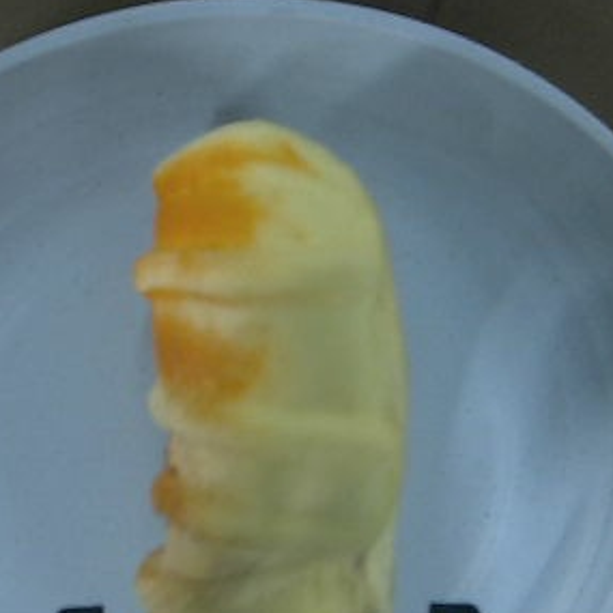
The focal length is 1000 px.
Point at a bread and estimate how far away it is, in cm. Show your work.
Pixel: (265, 272)
Endpoints: (163, 468), (402, 467)
Size in pixels = sqrt((402 - 163)^2 + (468 - 467)^2) = 239 px
Actual size: about 3.9 cm
Distance = focal length * actual size / size in pixels = 1000 * 3.9 / 239 = 16.3 cm
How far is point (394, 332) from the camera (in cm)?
16.6
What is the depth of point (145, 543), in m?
0.217
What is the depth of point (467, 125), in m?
0.184
